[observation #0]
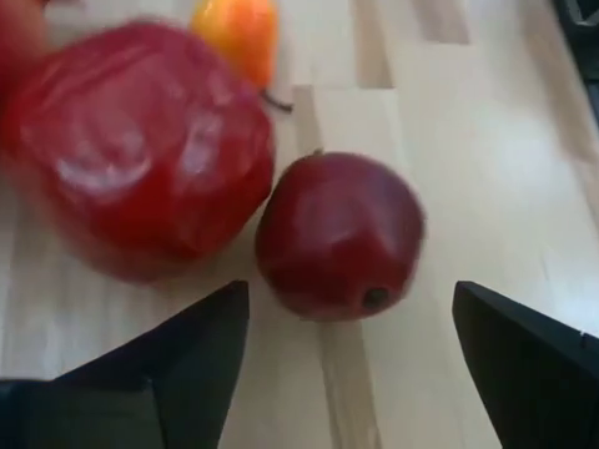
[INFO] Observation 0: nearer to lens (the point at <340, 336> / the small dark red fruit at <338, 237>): small dark red fruit at <338, 237>
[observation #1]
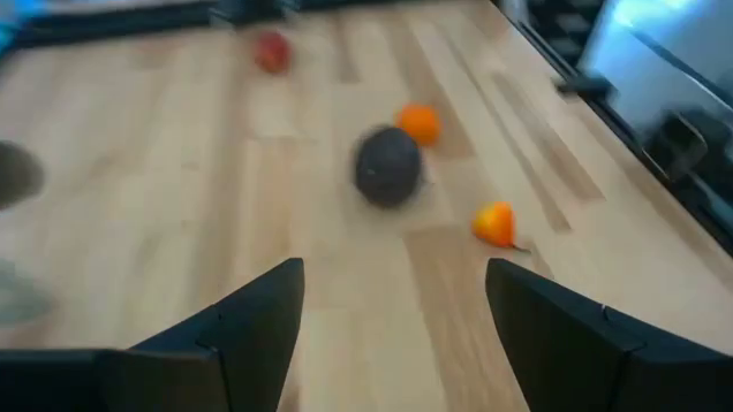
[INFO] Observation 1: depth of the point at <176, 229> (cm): 31.8
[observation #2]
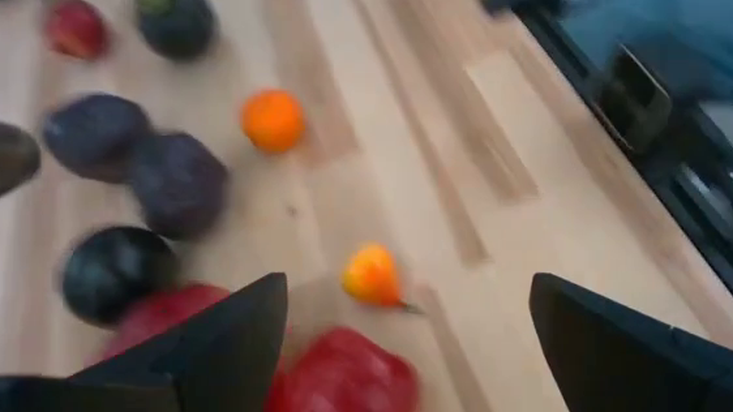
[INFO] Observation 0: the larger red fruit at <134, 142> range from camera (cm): 8.2
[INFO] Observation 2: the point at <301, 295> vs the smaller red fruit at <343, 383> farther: point at <301, 295>
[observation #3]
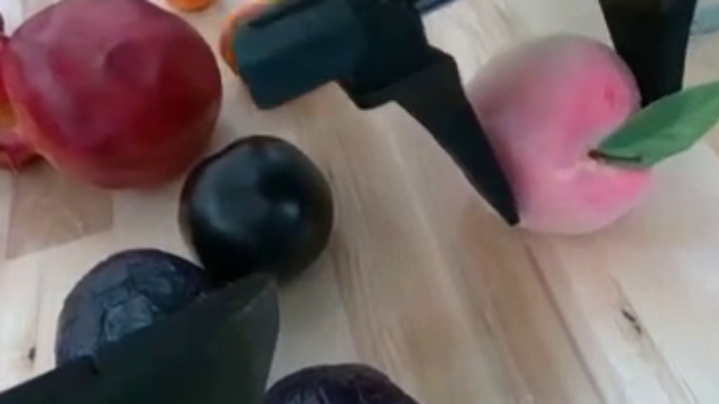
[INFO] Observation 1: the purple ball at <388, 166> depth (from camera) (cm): 28.8
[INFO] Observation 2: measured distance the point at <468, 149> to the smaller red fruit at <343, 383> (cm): 16.2
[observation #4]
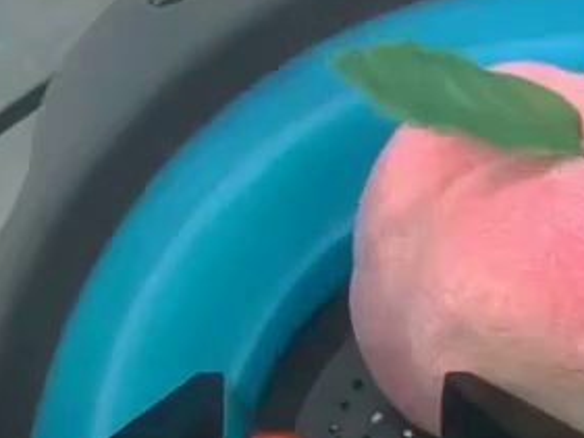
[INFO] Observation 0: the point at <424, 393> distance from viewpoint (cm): 12.7
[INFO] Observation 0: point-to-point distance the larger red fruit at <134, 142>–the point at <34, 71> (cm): 2.8
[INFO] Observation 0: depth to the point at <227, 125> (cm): 9.2
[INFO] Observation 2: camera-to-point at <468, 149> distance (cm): 26.3
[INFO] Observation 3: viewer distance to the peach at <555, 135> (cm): 21.2
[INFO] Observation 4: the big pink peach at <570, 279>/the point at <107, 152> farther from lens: point at <107, 152>
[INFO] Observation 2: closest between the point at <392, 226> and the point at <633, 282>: point at <633, 282>
